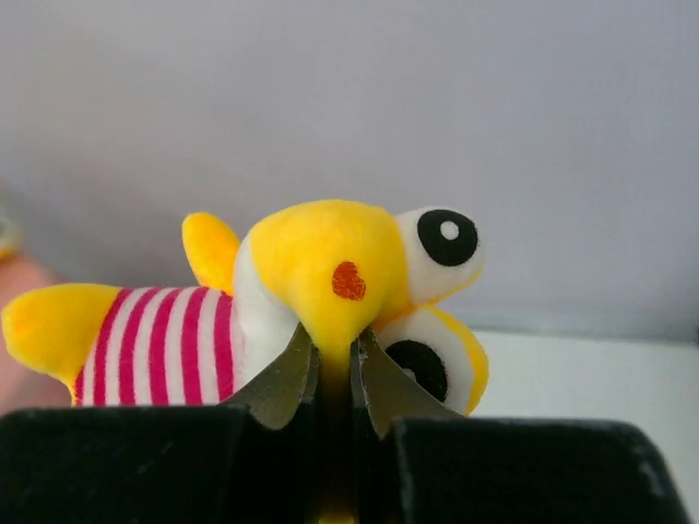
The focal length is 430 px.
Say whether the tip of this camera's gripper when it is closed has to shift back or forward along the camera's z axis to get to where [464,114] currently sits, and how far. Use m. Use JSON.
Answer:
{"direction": "forward", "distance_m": 0.222}

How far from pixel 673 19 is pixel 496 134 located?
0.450 ft

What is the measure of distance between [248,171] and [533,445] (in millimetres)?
491

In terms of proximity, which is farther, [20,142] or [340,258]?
[20,142]

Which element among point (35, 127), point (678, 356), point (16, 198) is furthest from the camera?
point (16, 198)

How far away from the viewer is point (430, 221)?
13.7 cm

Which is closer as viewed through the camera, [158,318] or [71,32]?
[158,318]

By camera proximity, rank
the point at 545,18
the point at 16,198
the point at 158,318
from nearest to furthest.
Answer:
the point at 158,318, the point at 545,18, the point at 16,198

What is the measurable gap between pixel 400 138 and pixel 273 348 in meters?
0.314

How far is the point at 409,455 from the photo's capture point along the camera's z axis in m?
0.032

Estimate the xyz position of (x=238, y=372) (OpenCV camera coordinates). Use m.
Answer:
(-0.037, 0.035, 0.141)

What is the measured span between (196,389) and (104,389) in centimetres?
3.1

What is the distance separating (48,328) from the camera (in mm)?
140

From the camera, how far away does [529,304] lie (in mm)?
567

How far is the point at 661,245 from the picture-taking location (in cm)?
43.5

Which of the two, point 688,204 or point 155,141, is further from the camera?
point 155,141

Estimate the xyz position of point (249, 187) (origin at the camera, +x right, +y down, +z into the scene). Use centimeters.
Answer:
(-11.9, -9.4, 51.1)

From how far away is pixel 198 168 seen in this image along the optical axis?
50.5cm

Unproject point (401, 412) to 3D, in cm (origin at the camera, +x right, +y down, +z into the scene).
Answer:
(0.9, 2.4, 7.1)

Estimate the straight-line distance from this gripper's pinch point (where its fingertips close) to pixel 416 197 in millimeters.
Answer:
335

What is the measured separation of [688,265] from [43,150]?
776 millimetres

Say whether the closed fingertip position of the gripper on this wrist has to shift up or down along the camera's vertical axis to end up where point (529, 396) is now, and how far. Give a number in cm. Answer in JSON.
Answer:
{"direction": "down", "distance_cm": 15.3}

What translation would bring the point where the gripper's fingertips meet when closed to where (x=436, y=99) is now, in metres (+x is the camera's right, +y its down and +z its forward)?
(0.078, -0.163, 0.217)

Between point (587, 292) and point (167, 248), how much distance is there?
59.4 cm

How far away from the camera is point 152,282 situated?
74.3 centimetres

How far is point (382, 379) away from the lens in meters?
0.089

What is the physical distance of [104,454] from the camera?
0.032 m
